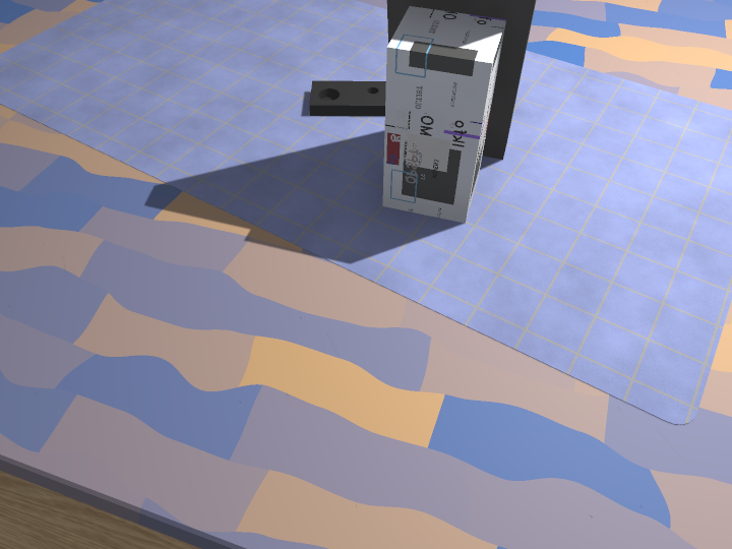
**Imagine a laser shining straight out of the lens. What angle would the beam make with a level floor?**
49 deg

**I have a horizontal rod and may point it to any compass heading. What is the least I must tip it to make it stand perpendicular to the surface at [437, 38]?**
90 deg

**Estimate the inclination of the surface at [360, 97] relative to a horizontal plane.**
0 deg

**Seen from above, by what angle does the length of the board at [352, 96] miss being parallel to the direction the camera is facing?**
89 deg

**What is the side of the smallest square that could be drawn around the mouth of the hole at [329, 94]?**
1.9 cm

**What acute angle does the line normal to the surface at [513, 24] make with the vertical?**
78 deg

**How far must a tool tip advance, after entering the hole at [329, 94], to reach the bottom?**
0.9 cm

